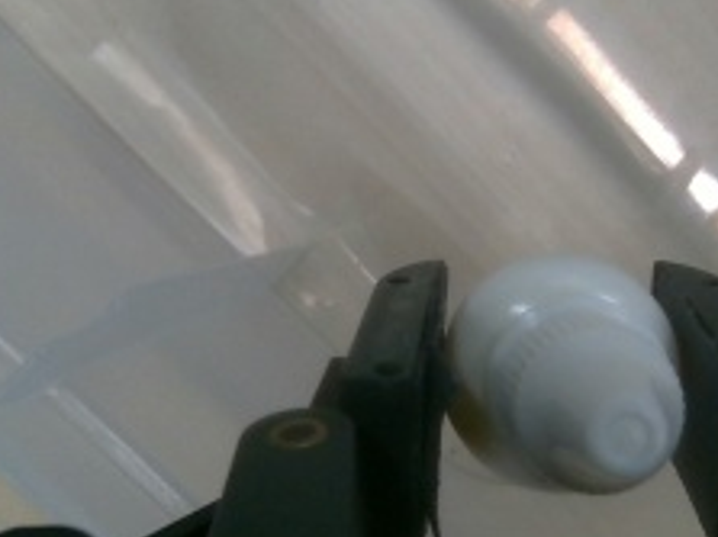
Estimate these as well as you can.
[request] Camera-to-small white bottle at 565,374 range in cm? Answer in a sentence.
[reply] Along the camera's viewing axis, the small white bottle at 565,374 is 7.4 cm out.
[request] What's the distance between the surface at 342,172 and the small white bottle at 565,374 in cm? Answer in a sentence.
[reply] Going straight from the surface at 342,172 to the small white bottle at 565,374 covers 12.1 cm.
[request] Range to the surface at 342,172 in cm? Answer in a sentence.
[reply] The distance between the lens and the surface at 342,172 is 18.6 cm.
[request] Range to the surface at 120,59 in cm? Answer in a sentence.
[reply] The camera sees the surface at 120,59 at a depth of 19.3 cm.
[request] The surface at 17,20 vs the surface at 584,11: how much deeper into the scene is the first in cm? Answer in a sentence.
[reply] Measured from the camera, the surface at 17,20 sits behind the surface at 584,11 by 2.7 cm.
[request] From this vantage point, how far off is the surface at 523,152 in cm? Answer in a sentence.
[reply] In camera coordinates, the surface at 523,152 has a depth of 17.7 cm.
